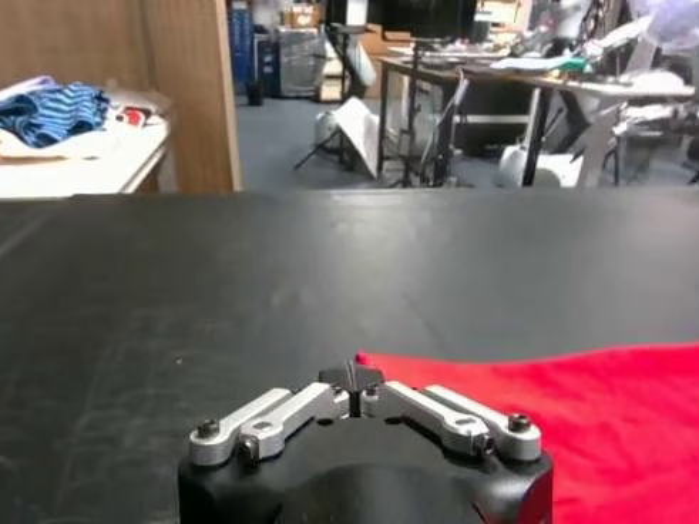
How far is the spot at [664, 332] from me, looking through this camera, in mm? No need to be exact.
328 millimetres
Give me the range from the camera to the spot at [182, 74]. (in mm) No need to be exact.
1010 millimetres
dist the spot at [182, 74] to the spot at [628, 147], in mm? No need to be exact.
3401 millimetres
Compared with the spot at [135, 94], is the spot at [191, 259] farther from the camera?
No
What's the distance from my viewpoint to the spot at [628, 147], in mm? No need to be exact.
3416 millimetres
